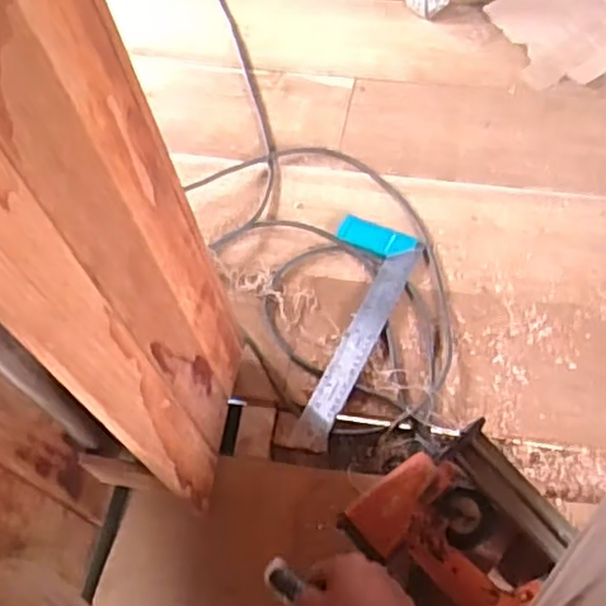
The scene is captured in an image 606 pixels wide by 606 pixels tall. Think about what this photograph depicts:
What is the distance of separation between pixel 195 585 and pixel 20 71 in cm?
57.0

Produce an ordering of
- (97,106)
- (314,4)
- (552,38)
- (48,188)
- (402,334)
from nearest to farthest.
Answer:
(48,188) → (97,106) → (402,334) → (552,38) → (314,4)

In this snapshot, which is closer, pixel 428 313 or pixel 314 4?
pixel 428 313

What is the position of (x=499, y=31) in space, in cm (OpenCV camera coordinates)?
(28.8, -39.7, 107.5)

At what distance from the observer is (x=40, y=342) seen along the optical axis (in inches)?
17.14

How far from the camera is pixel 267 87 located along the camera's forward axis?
1.094 m

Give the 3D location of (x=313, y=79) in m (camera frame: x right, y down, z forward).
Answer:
(0.016, -0.328, 1.094)

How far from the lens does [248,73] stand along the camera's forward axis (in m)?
1.110

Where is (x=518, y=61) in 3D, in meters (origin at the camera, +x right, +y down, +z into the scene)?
(0.307, -0.343, 1.044)

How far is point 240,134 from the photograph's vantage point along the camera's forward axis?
1.056 metres

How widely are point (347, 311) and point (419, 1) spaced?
501mm

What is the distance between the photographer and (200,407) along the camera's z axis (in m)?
0.758

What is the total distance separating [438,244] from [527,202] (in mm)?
131

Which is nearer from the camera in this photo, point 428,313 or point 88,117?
point 88,117

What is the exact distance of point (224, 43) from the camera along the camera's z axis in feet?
3.721

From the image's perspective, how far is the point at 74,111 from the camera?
452 mm

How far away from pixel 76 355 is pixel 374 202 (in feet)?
1.897

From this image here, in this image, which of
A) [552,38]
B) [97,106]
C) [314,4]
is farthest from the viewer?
[314,4]

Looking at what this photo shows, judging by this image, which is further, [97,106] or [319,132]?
[319,132]

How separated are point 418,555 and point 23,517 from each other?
361 millimetres

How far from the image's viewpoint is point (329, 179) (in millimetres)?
1009

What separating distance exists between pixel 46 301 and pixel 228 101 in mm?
710

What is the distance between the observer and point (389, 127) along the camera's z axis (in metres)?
1.031
